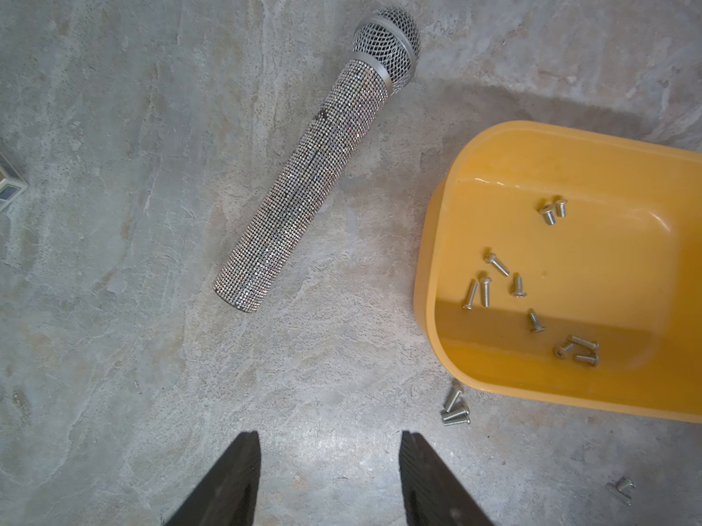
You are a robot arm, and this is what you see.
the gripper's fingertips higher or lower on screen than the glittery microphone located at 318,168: lower
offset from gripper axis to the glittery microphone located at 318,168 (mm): left 11, up 56
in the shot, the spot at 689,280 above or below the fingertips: above
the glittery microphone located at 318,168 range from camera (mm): 207
